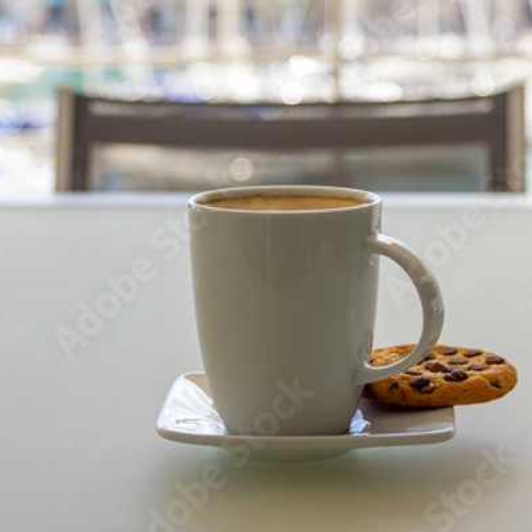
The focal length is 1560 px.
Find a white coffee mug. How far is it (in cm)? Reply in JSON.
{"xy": [296, 304], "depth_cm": 75.6}
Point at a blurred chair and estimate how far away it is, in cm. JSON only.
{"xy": [293, 146], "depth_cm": 162.3}
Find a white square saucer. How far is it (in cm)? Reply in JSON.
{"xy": [362, 433], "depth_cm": 76.0}
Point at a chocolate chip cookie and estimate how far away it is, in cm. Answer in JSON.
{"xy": [443, 377], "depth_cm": 78.5}
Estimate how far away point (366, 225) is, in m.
0.763
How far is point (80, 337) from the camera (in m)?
0.974
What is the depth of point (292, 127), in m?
1.624
